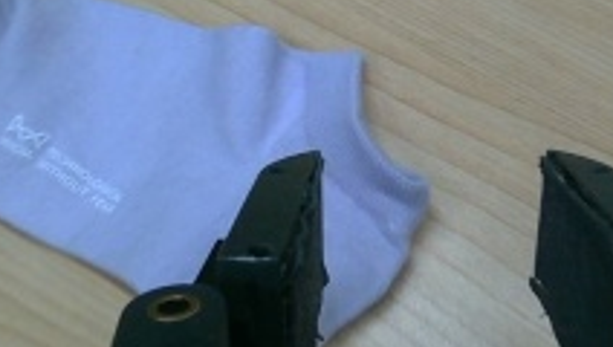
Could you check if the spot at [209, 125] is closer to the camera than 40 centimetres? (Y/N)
Y
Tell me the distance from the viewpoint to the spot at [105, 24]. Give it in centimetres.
22.0
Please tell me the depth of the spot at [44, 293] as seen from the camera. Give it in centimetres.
17.9
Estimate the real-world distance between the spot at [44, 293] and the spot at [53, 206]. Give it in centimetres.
2.4
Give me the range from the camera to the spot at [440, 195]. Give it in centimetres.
16.5
